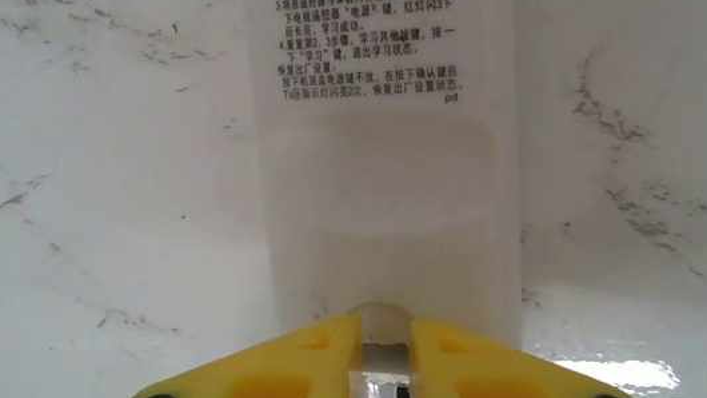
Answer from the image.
forward gap from fingertips along the tool axis to the white remote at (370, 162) ... 0.011 meters.
the white remote up/down offset (gripper frame) ... 0.030 meters up.
fingertip centering move for the slim battery ... 0.000 meters to the right / 0.005 meters down.
hand lateral shift for the white remote ... 0.003 meters to the left.
lens-to-slim battery distance ... 0.096 meters.
